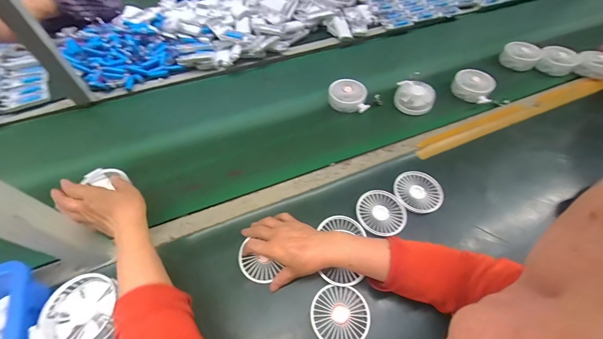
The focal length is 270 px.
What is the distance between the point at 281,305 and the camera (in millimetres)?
430

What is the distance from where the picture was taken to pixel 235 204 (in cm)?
51.2

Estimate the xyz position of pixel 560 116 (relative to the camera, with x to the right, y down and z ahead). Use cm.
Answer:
(64.2, -13.2, 66.4)

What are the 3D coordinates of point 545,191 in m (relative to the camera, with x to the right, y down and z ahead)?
(0.483, 0.044, 0.530)

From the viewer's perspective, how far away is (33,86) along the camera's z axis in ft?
2.176

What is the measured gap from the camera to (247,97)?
0.728 m

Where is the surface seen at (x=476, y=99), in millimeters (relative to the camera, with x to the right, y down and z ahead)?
(437, -175, 669)

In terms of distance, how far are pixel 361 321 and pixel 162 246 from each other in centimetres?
34.7

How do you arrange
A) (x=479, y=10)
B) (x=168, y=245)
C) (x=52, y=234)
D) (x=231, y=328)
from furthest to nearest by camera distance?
(x=479, y=10) > (x=168, y=245) > (x=231, y=328) > (x=52, y=234)

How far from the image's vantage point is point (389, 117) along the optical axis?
66.6cm

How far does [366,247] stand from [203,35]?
71.4 cm

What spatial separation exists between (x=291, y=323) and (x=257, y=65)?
627 millimetres

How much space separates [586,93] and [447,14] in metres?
0.468

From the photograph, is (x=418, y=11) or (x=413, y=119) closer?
(x=413, y=119)

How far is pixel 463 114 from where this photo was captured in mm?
670

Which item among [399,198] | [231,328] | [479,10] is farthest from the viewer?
[479,10]

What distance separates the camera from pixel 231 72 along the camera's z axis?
28.38 inches

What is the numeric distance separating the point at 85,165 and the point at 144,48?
0.362 m

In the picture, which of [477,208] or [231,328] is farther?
[477,208]

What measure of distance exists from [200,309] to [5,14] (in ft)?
2.047

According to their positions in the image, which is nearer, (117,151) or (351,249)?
(351,249)

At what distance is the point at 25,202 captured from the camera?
321 mm

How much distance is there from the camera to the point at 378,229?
49.3 cm
